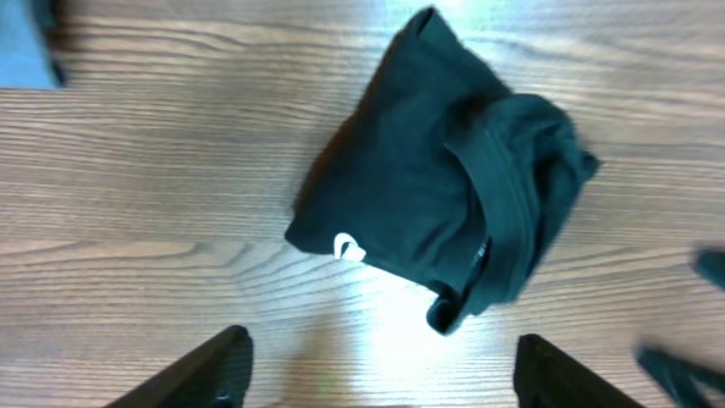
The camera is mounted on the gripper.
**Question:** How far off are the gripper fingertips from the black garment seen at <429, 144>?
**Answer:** That's about 17.0 centimetres.

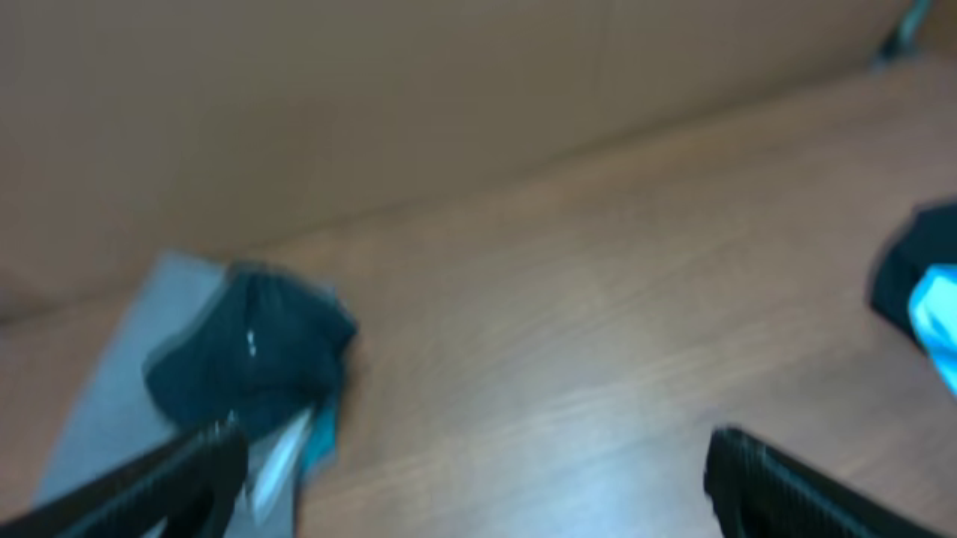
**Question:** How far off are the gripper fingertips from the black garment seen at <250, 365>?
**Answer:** That's about 44.0 centimetres.

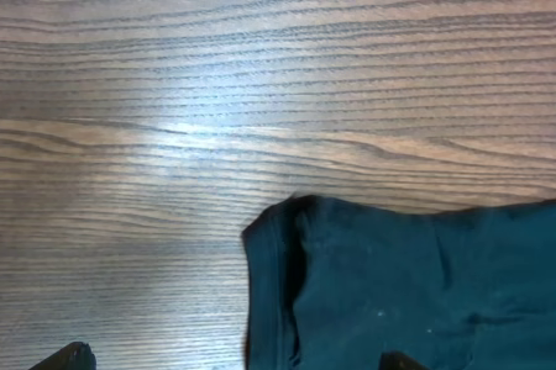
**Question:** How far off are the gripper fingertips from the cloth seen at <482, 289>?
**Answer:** That's about 28.3 centimetres.

